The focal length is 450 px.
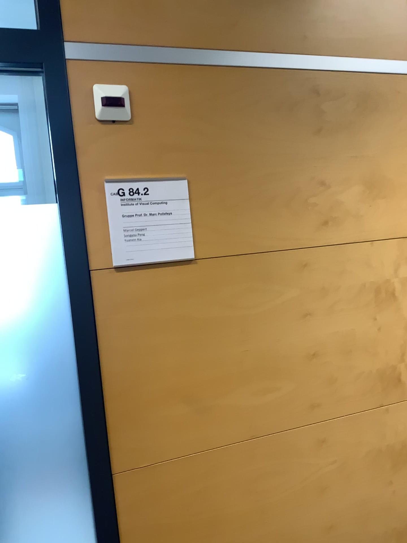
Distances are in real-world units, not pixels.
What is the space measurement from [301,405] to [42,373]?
0.70 m

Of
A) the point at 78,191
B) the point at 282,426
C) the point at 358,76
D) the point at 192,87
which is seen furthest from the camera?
the point at 358,76

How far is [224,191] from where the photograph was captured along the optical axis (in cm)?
120

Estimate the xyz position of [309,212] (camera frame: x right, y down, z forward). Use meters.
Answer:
(0.31, -0.15, 1.29)

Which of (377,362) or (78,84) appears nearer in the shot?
(78,84)

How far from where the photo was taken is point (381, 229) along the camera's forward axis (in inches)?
53.8

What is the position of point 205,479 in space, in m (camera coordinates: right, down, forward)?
(0.01, 0.56, 1.18)

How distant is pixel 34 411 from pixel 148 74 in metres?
0.87

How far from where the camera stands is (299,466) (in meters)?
1.27

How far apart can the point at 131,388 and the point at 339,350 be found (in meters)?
0.61

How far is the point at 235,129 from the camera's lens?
1.21m

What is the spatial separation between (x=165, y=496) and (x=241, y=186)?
0.83 m

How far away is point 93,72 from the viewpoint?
1.09m

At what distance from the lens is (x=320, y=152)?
4.27 feet

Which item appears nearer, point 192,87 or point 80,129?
point 80,129

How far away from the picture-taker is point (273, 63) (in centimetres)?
125

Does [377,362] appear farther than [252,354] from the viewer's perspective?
Yes

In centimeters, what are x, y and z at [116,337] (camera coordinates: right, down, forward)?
(-21, 18, 111)

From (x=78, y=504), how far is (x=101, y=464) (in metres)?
0.12

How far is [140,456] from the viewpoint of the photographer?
1.12m

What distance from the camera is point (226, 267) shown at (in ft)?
3.96

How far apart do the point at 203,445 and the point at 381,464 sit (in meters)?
0.59

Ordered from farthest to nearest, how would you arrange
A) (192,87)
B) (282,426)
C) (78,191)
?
(282,426) > (192,87) > (78,191)
